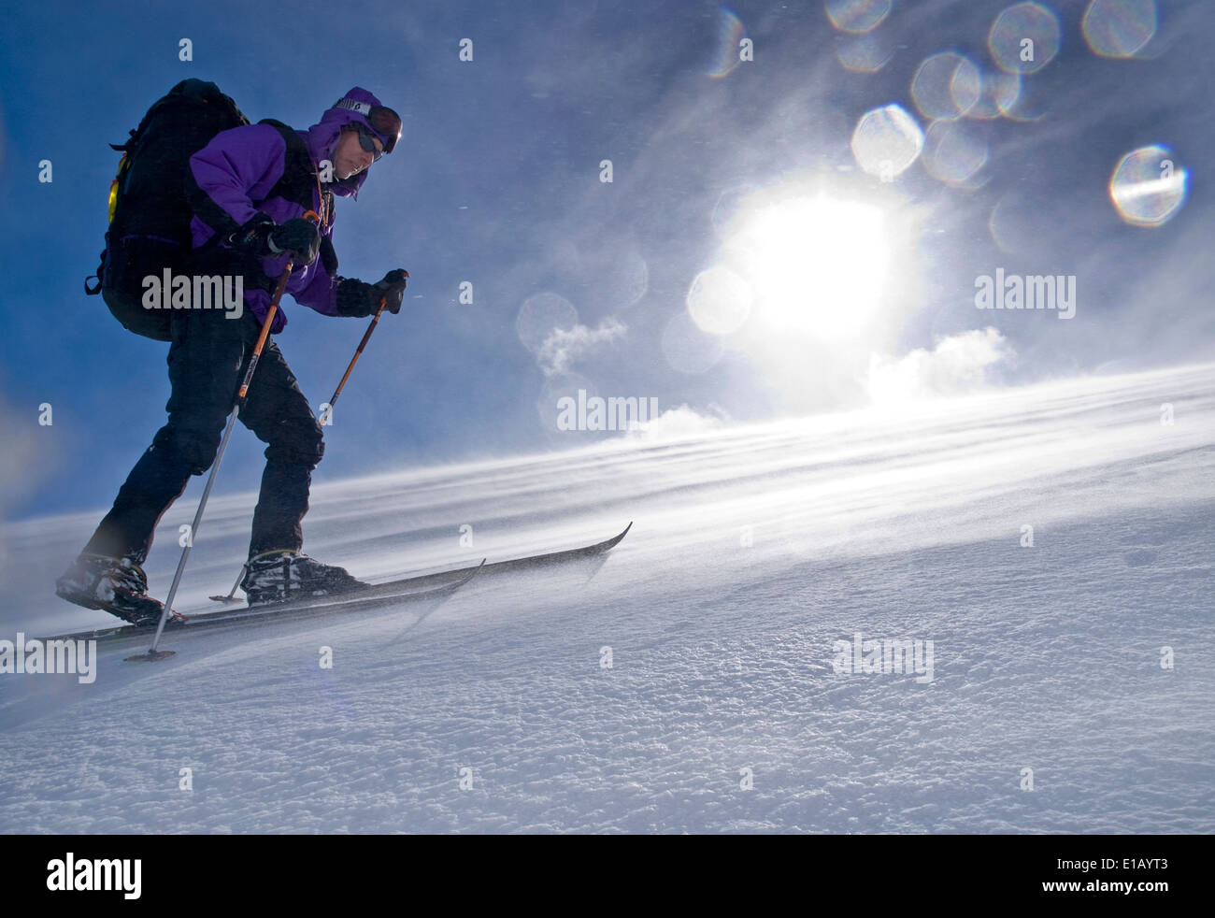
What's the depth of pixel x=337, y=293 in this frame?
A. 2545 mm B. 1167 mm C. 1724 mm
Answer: A
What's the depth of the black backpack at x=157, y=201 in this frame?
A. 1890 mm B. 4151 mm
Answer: A
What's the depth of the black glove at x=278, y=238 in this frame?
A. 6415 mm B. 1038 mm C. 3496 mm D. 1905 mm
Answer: D
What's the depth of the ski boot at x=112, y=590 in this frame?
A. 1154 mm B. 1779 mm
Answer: B
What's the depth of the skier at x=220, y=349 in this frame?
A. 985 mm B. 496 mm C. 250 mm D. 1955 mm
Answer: D
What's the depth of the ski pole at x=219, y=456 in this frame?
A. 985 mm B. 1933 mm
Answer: B
